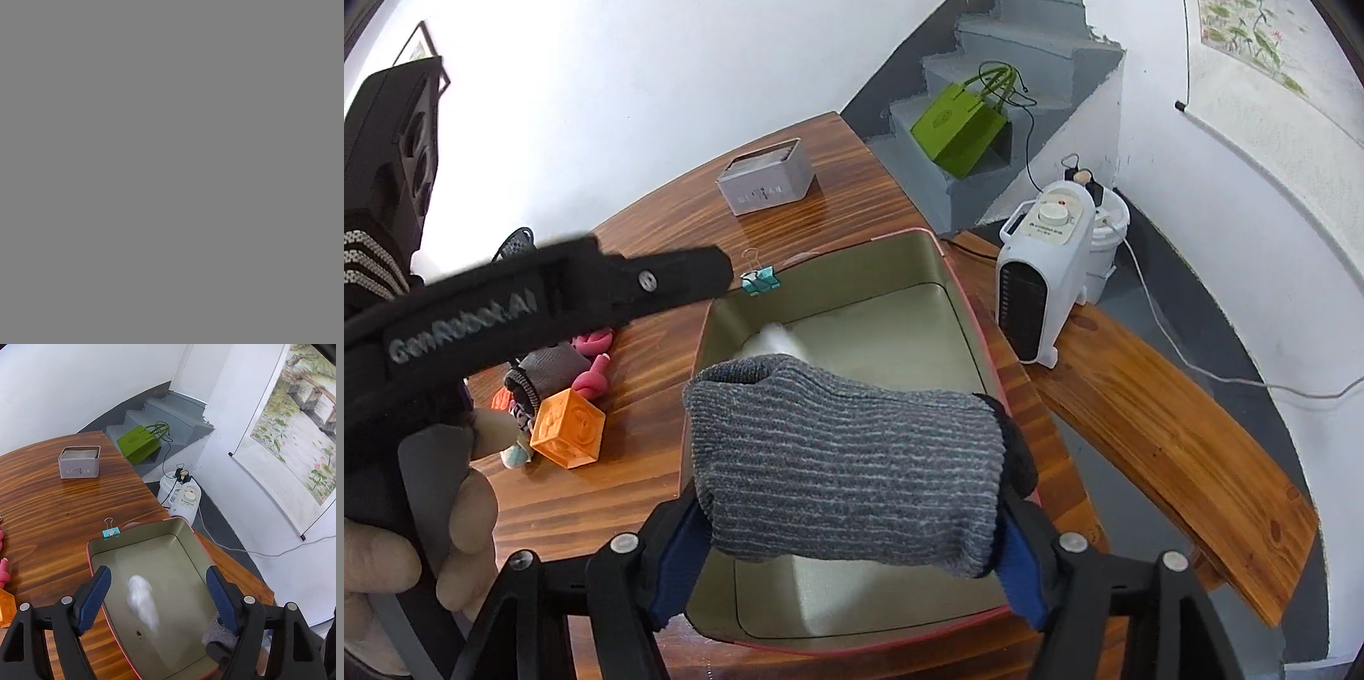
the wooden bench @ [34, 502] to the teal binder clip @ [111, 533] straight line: 243 millimetres.
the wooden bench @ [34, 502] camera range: 278 millimetres.
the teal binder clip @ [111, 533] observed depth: 222 millimetres.
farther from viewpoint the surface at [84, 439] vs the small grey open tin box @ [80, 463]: The surface at [84, 439].
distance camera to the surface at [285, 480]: 769 millimetres.
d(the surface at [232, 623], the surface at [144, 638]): 186 millimetres.
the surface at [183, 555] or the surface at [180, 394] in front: The surface at [183, 555].
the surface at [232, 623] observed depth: 63 millimetres.
